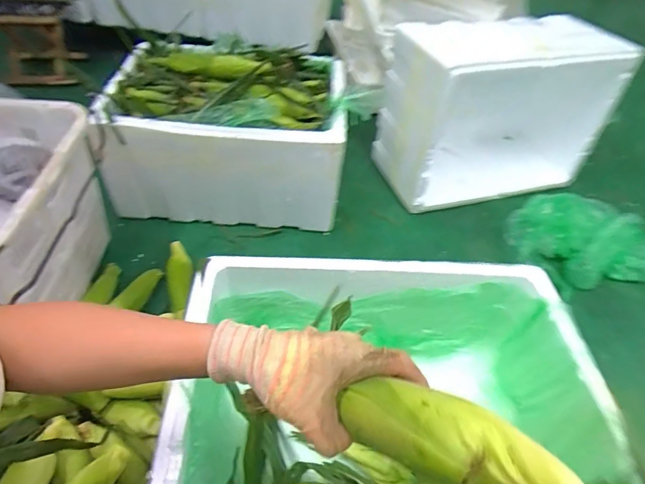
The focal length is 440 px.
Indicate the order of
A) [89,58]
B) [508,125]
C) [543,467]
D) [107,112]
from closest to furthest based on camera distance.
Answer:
[543,467], [107,112], [508,125], [89,58]

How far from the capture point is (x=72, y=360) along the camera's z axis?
340 millimetres

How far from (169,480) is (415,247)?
2.874 ft

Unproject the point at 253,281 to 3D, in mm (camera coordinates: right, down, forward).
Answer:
(-118, 68, 748)

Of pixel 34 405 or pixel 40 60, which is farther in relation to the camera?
pixel 40 60

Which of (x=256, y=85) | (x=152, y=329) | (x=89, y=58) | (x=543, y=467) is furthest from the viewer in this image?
(x=89, y=58)

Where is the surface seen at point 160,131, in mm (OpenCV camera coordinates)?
(-361, -247, 984)

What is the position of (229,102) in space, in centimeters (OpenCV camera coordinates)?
(-20.8, -31.0, 98.5)

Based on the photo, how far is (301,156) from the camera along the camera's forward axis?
1033mm

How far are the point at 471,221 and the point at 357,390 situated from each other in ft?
3.467

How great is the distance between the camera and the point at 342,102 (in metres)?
1.097

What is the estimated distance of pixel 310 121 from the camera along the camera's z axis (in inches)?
43.04

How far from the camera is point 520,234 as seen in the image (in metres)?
1.186

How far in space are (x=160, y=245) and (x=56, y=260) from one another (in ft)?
0.961

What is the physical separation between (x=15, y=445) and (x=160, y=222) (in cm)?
67.2

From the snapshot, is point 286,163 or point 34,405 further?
point 286,163

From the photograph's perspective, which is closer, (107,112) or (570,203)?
(107,112)

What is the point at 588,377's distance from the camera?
642mm

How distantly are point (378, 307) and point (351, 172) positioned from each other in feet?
2.289

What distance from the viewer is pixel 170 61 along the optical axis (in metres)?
1.089

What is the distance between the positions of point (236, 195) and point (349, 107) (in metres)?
0.364

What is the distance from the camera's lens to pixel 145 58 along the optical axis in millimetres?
1121

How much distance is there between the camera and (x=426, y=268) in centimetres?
76.1
